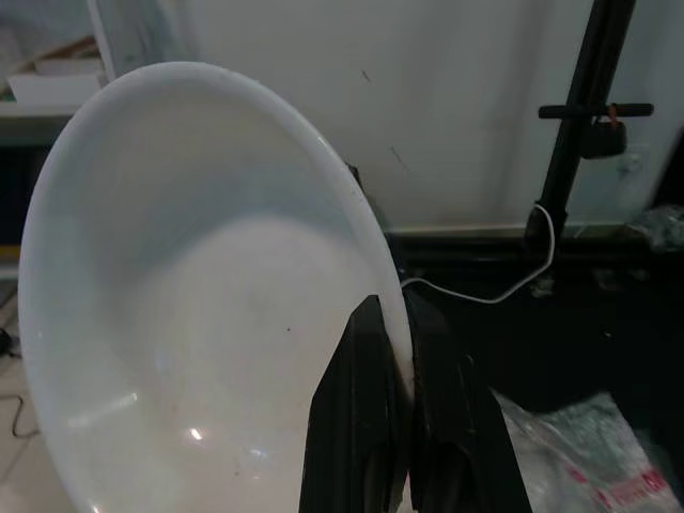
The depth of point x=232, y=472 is 0.13 metres.
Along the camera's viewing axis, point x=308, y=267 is 0.12 metres out.
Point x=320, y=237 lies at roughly 0.12 metres from the camera.
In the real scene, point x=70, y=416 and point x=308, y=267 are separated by 0.10 metres, point to point.
